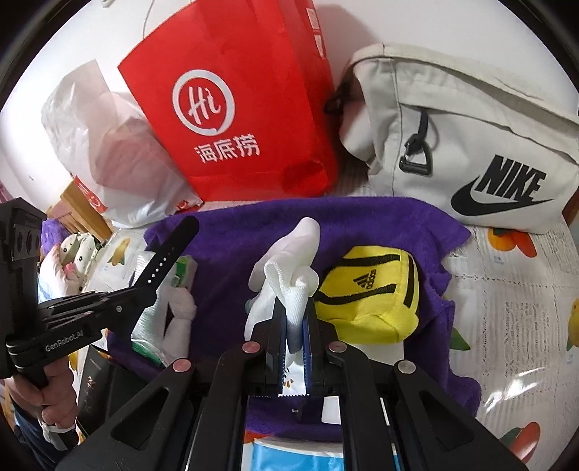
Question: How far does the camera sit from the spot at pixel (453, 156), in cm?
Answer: ~15.0 cm

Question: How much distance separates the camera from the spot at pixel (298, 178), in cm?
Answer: ~25.0 cm

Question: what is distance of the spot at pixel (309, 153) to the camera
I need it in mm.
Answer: ~218 mm

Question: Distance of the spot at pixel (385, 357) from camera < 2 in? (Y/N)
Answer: N

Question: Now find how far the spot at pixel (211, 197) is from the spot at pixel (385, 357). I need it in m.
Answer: ~0.323 m

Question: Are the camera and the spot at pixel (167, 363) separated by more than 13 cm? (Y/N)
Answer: Y

